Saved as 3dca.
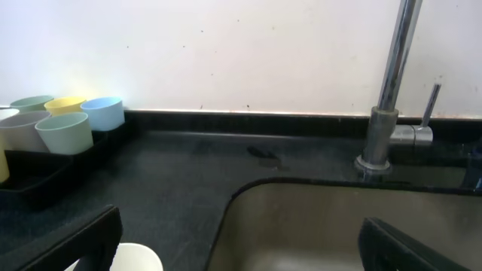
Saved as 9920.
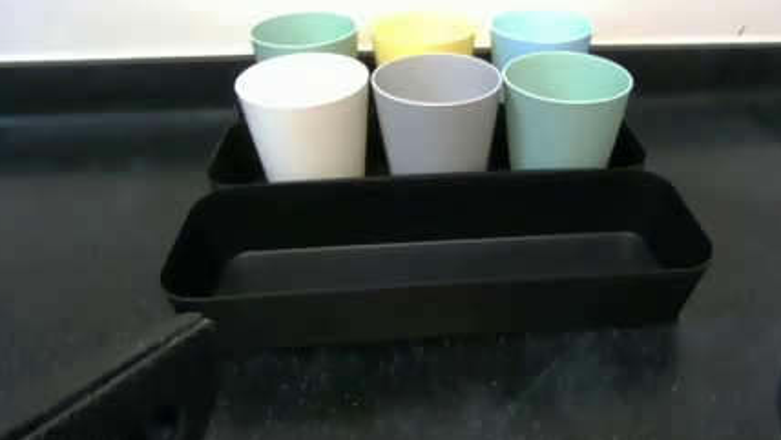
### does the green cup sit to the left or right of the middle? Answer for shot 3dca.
left

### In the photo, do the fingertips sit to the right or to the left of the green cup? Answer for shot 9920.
left

